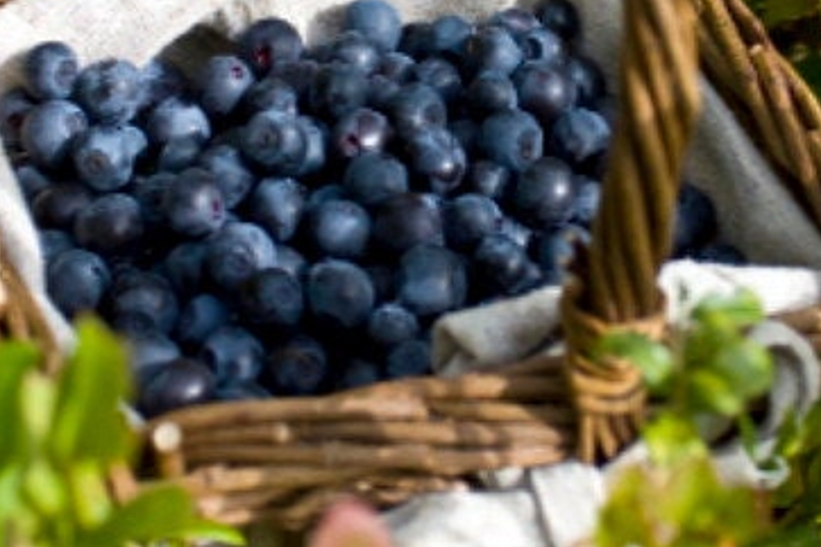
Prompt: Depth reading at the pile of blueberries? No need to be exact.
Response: Close to 36 centimeters.

